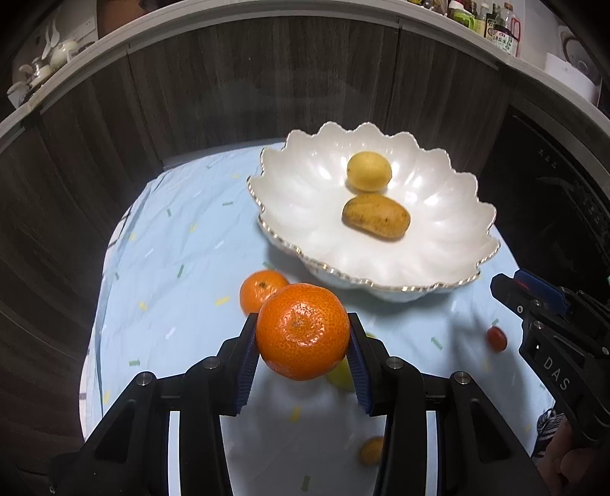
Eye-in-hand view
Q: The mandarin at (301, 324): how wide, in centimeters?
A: 4.1 centimeters
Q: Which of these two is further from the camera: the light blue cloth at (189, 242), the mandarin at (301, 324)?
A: The light blue cloth
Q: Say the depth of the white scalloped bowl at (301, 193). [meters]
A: 0.293 meters
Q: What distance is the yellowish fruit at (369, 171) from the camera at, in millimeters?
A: 268 millimeters
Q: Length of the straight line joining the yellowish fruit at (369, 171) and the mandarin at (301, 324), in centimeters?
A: 23.7 centimeters
